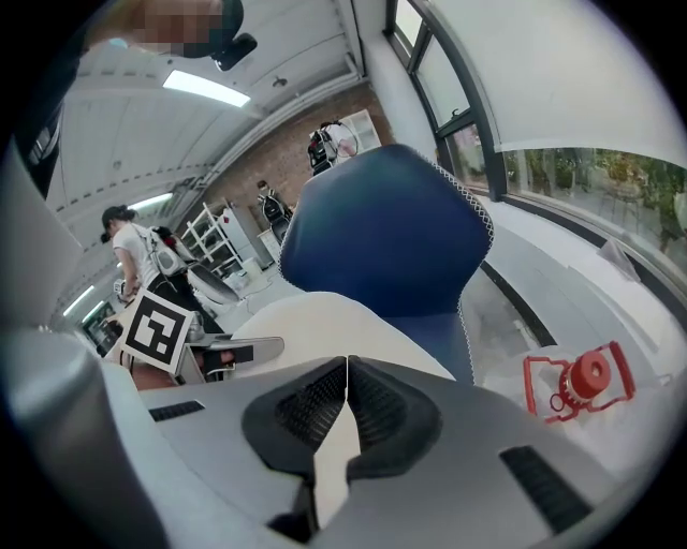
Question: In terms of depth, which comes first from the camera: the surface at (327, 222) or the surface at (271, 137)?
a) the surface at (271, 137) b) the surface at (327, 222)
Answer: b

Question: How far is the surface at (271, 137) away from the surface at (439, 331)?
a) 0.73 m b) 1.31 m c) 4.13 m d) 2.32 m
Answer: c

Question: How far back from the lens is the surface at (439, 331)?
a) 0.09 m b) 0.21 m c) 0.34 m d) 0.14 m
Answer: c

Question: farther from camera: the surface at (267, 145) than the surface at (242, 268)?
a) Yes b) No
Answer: b

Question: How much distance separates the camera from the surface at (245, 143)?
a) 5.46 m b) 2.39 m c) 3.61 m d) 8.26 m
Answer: b

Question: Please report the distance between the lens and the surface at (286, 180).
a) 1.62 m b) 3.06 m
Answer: b

